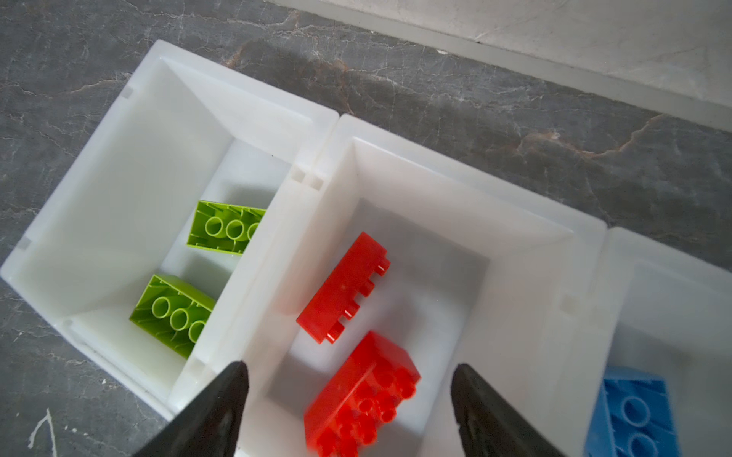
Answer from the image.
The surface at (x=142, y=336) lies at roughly 16.0 cm from the camera.
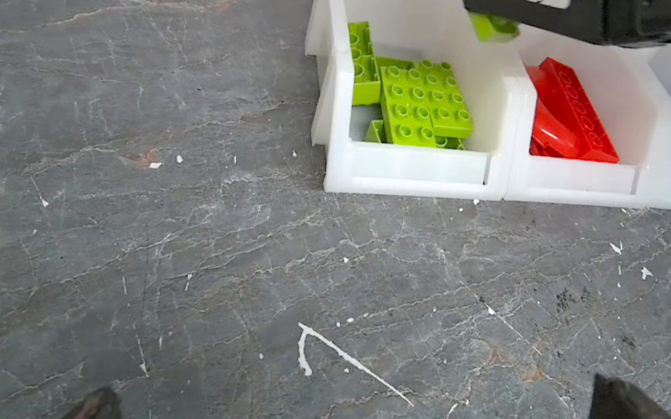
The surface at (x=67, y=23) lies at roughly 34.3 cm from the camera.
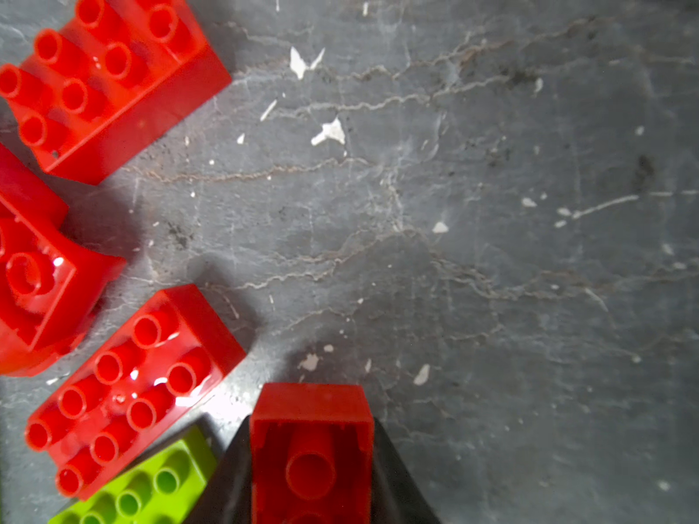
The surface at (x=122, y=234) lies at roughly 9.7 cm from the camera.
